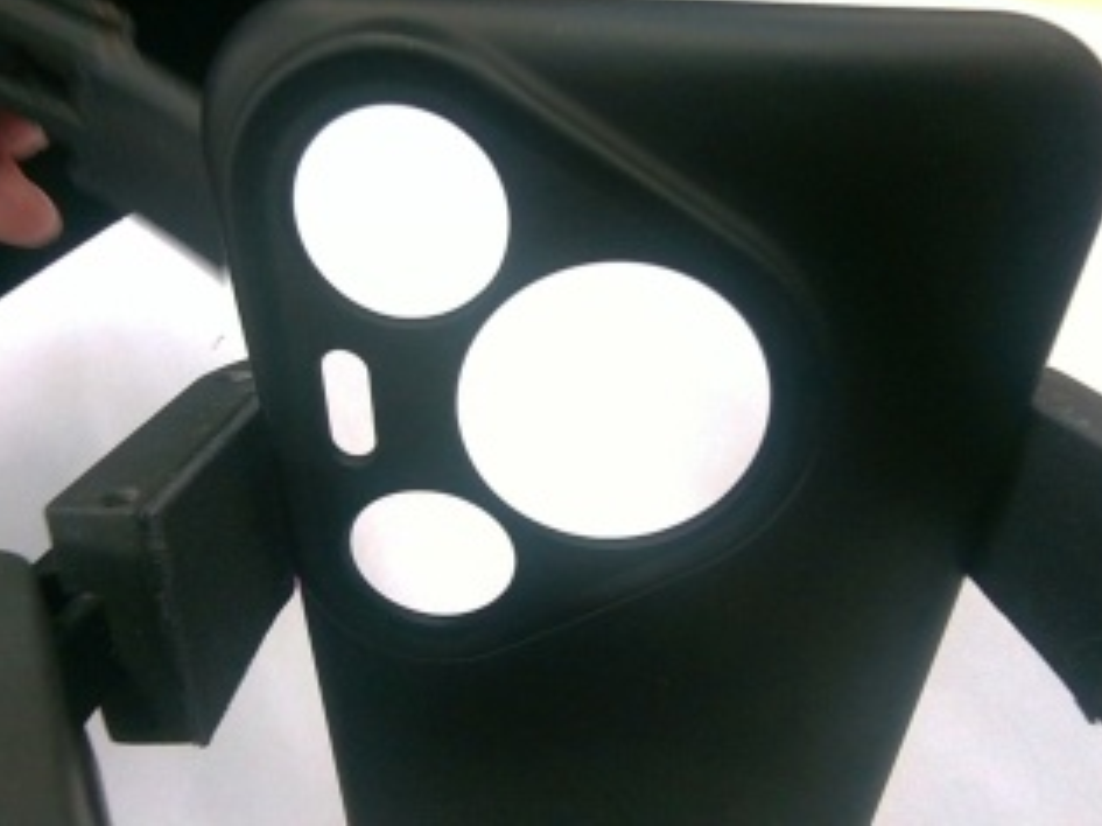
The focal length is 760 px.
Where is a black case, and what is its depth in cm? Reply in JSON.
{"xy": [851, 159], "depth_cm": 6.6}
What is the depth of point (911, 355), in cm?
7.3
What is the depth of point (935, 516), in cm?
8.0
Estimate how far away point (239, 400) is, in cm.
7.9
